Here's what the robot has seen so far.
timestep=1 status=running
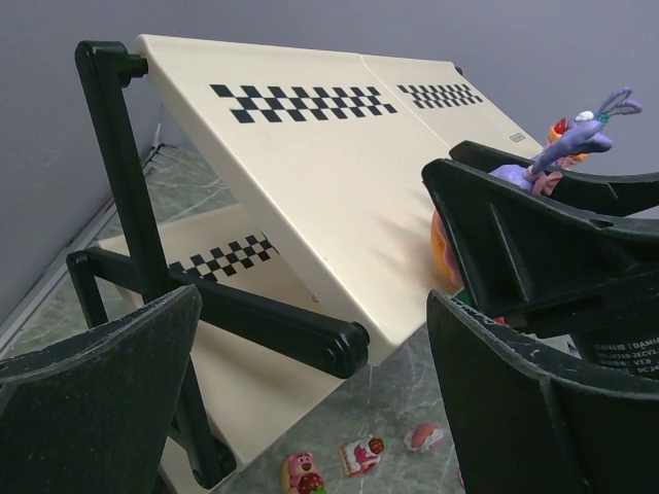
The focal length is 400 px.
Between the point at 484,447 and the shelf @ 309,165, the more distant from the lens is the shelf @ 309,165.
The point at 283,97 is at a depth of 292mm.
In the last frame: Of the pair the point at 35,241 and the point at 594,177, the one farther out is the point at 35,241.
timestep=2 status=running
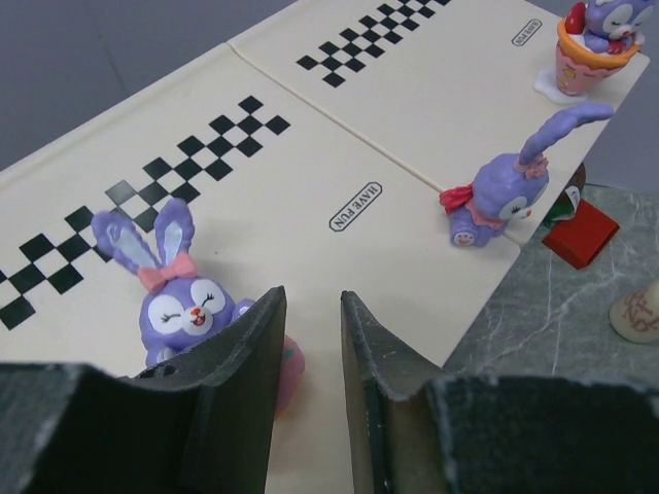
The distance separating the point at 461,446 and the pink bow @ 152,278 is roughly 147mm.
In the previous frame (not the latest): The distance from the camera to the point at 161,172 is 787mm.
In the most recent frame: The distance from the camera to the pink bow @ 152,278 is 155mm.
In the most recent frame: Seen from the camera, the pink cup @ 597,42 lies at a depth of 242mm.
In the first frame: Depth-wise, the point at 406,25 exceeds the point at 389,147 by 310mm.
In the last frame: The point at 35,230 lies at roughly 205mm from the camera.
